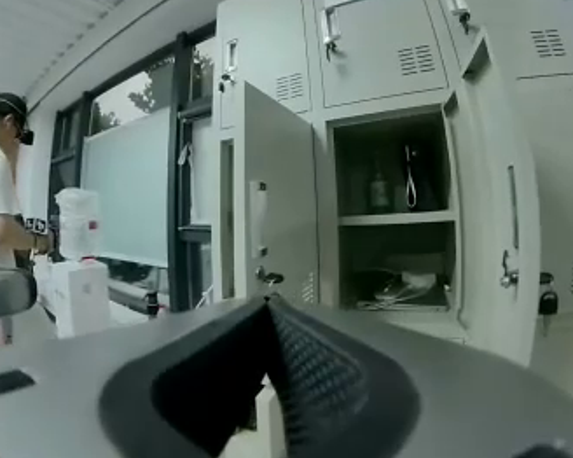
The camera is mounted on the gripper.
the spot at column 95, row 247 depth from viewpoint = 153 centimeters
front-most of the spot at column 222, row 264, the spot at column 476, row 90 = The spot at column 476, row 90
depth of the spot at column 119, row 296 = 220 centimeters
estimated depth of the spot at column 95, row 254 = 154 centimeters
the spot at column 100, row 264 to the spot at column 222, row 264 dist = 136 centimeters
